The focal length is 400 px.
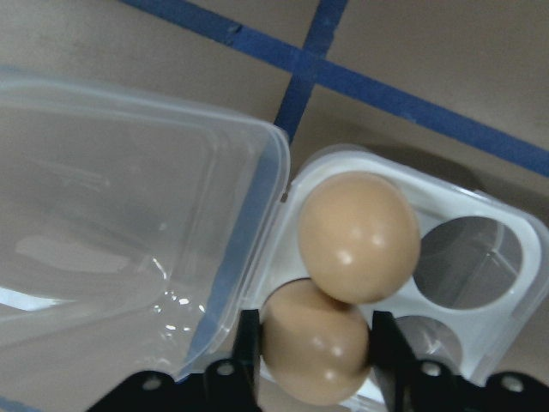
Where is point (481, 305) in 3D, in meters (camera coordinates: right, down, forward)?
(0.083, 0.040, 0.161)

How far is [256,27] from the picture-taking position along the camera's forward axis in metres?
0.160

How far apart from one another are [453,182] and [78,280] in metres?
0.184

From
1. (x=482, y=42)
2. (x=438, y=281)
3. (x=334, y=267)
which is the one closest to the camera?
(x=334, y=267)

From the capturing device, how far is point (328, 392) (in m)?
0.134

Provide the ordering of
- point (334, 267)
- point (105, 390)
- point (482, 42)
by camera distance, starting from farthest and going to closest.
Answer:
point (105, 390)
point (482, 42)
point (334, 267)

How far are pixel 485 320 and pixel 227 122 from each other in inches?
5.29

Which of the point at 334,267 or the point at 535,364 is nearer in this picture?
the point at 334,267

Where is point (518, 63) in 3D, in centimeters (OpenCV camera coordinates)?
(9.5, -5.6, 15.6)

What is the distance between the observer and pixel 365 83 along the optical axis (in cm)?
16.3

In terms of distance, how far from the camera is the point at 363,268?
126 millimetres

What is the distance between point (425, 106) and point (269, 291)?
0.325 feet

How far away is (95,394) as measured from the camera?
225 millimetres

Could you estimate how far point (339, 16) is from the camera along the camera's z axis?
0.156m

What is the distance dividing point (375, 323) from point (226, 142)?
0.096 m

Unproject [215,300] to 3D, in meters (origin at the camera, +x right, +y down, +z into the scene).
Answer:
(-0.031, 0.048, 0.200)

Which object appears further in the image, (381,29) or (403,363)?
(381,29)

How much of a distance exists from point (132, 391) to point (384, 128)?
0.437 feet

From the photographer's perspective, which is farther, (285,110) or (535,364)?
(535,364)

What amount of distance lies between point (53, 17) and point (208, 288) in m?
0.137

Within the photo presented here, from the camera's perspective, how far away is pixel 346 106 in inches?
6.56

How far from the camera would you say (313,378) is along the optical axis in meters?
0.133

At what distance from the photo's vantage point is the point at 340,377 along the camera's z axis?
0.132 meters
